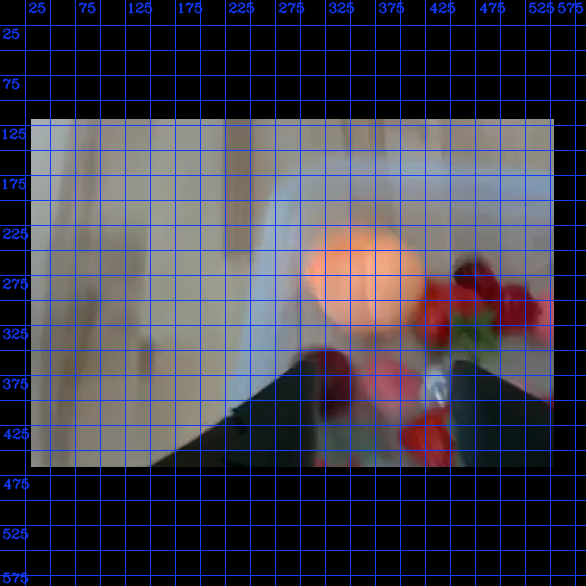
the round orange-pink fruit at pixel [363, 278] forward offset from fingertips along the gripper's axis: 10.9 centimeters
